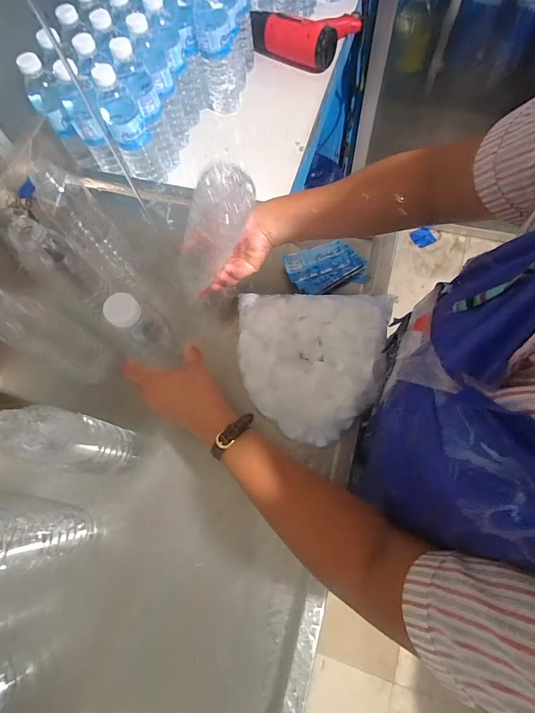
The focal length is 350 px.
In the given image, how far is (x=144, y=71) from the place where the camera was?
0.59m

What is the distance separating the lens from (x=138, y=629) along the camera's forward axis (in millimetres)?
439

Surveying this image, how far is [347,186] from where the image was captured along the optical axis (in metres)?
0.42

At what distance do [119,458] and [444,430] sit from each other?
393mm

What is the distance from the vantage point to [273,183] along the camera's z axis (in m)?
0.80

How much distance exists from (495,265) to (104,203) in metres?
0.65

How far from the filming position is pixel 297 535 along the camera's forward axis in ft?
1.04

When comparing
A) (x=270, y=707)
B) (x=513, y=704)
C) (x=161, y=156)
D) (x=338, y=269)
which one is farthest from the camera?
(x=161, y=156)

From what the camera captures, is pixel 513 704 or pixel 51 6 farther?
pixel 51 6

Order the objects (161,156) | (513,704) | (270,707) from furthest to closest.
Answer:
(161,156) > (270,707) > (513,704)

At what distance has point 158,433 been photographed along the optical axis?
0.51 metres

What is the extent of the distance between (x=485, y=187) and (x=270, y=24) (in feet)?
2.46

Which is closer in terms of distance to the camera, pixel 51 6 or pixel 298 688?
pixel 298 688

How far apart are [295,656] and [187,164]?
0.83 meters

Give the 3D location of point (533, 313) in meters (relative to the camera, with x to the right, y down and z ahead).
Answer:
(0.166, -0.027, 0.215)

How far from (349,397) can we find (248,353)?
5.96 inches

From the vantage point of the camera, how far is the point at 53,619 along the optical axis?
474mm

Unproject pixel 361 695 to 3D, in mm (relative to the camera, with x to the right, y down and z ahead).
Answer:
(285, 1017, 1044)

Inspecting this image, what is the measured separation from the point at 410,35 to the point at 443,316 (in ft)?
7.84

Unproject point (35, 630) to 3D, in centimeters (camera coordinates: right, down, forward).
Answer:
(-30.2, 35.8, 47.0)

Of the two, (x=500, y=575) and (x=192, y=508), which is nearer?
(x=500, y=575)

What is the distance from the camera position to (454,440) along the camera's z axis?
229mm

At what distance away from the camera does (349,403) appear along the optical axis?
0.42 m
